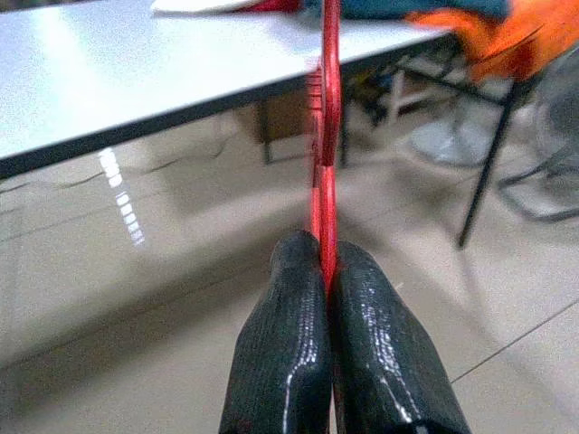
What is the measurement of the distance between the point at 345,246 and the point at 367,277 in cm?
1.4

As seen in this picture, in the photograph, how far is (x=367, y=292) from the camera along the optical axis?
6.9 centimetres

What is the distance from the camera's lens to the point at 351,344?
6.2 cm

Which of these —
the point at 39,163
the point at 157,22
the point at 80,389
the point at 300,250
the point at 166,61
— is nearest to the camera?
the point at 300,250

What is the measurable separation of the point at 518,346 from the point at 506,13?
784 mm

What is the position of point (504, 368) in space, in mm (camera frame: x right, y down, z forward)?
(517, 370, 886)

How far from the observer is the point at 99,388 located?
91.0cm

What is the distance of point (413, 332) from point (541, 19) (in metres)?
0.783

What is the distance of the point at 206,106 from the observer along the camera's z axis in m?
0.400

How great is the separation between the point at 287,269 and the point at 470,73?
68.4 centimetres

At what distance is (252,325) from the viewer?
0.065 meters

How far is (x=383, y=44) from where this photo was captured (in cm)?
50.9

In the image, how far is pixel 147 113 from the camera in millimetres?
379

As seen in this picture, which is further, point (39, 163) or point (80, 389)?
point (80, 389)

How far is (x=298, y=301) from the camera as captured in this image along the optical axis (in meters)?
0.066

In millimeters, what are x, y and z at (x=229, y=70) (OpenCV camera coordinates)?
(-79, -184, 460)

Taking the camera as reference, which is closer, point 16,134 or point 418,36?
point 16,134

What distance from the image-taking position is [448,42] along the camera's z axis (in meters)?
0.583

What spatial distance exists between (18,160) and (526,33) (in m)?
0.743

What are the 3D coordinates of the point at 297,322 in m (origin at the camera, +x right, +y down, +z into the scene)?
(0.001, 0.018, 0.062)

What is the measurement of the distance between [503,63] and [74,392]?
1203mm

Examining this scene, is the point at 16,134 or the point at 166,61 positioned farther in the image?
the point at 166,61

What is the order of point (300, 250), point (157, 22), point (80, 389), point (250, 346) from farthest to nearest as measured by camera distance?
point (80, 389) → point (157, 22) → point (300, 250) → point (250, 346)
